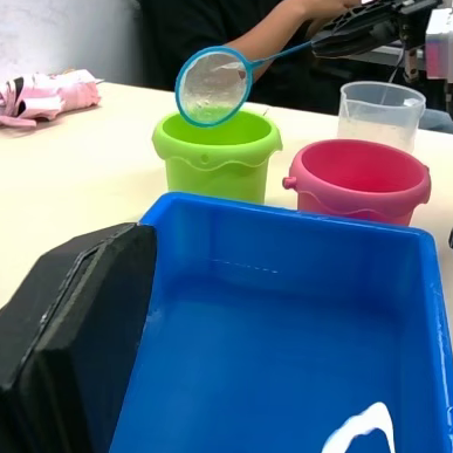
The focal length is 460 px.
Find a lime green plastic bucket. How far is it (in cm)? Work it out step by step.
Location: (220, 160)
Edges: (154, 143), (269, 159)
Size in pixels = √((269 − 154)² + (159 − 143)²) = 116 px
True size ≈ 9.7 cm
Depth = focal length × true size ÷ size in pixels = 460 × 9.7 ÷ 116 = 38.5 cm
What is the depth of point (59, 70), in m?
0.79
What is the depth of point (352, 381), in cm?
27.3
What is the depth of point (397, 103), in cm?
48.6
